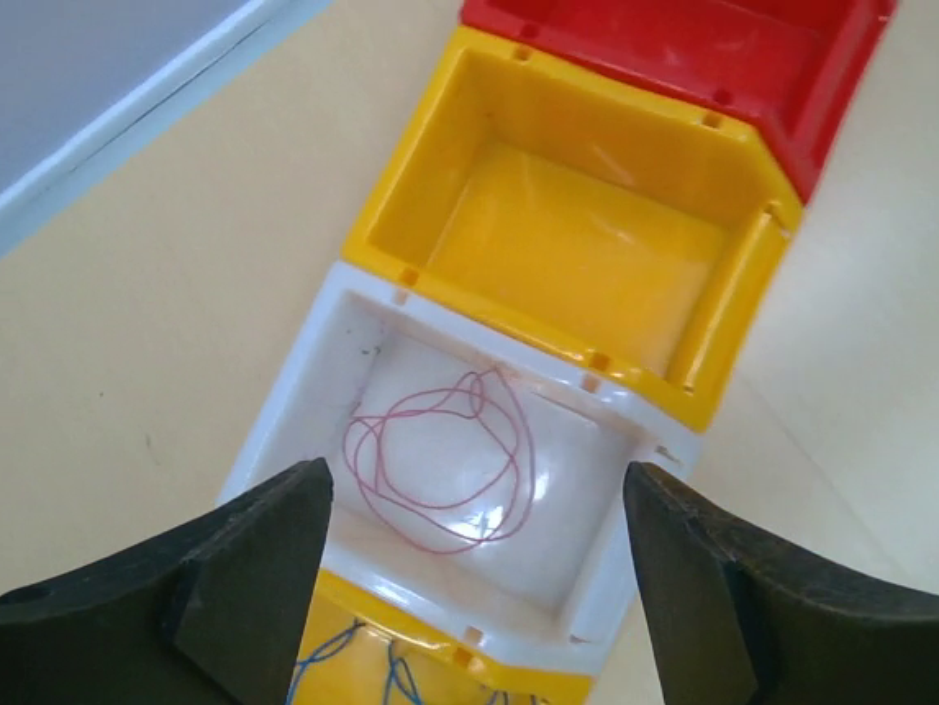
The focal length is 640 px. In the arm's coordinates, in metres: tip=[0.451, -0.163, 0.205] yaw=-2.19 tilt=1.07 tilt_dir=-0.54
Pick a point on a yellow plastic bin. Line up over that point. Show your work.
Yellow plastic bin: at (603, 220)
Going straight down, the gripper lands at: (541, 495)
Error right in the picture ≈ 0.037 m
Error up in the picture ≈ 0.145 m
Picture right, in the arm's axes = (cos(yaw), sin(yaw)) = (cos(-2.19), sin(-2.19)) = (-0.580, -0.814)
Picture up, in the arm's axes = (-sin(yaw), cos(yaw)) = (0.814, -0.580)
Move = error right × picture right + error up × picture up = 0.037 × (-0.580, -0.814) + 0.145 × (0.814, -0.580) = (0.097, -0.114) m
Target = tip + move = (0.451, -0.163) + (0.097, -0.114) = (0.548, -0.277) m
Length of the move = √(0.097² + (-0.114)²) = 0.150 m
Lined up before moving (within 0.02 m)? 0.150 ≥ 0.02, so no
